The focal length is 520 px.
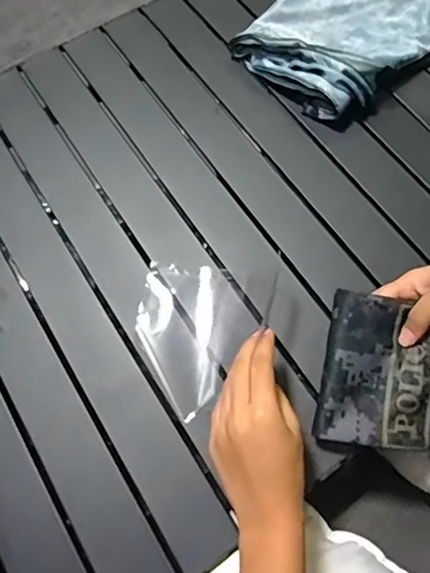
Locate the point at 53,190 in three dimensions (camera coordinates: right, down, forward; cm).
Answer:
(-17.9, -10.7, 57.9)

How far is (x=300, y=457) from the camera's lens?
1.276 ft

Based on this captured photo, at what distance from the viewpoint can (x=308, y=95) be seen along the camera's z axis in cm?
56.8

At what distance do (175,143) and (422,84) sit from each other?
309 millimetres

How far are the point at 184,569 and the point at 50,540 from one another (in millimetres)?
113

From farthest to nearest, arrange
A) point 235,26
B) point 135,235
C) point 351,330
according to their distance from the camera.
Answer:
point 235,26
point 135,235
point 351,330

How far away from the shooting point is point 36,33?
4.077ft

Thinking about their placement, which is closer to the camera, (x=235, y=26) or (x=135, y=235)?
(x=135, y=235)

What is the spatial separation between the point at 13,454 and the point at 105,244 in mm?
212

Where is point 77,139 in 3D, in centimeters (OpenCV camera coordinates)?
(-15.9, -17.2, 60.1)

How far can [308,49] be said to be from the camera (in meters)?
0.557

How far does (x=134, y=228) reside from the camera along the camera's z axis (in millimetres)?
556

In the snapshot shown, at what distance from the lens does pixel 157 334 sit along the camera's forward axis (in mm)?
512

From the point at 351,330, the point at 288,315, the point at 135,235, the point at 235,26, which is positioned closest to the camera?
the point at 351,330

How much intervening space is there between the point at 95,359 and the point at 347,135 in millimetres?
364

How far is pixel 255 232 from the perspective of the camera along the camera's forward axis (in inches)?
21.27

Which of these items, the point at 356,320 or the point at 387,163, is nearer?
the point at 356,320

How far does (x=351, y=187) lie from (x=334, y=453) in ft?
0.891

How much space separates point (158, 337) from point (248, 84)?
0.322 m

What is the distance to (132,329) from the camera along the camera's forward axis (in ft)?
1.686

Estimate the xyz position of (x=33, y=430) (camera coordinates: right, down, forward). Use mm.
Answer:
(-161, 127, 489)

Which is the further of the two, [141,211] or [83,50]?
[83,50]

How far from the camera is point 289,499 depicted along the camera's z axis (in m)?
0.371
